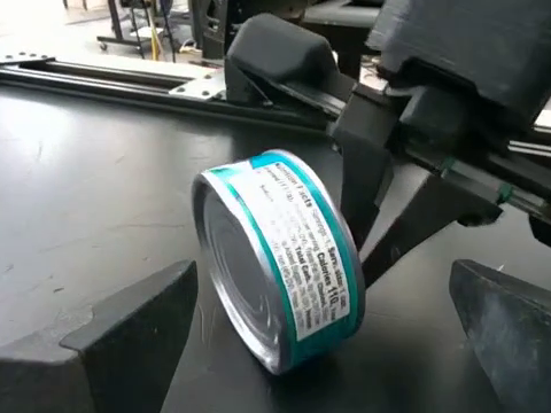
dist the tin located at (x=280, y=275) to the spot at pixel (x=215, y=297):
8.6 cm.
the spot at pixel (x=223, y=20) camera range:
32.5 cm.
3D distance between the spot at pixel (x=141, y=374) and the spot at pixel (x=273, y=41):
13.2 cm.
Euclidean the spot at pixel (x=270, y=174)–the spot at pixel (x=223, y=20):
25.2 cm.
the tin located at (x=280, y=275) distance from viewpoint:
11.5 cm.
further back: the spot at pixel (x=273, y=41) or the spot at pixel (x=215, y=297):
The spot at pixel (x=215, y=297).
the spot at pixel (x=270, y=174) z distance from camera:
12.8 cm.
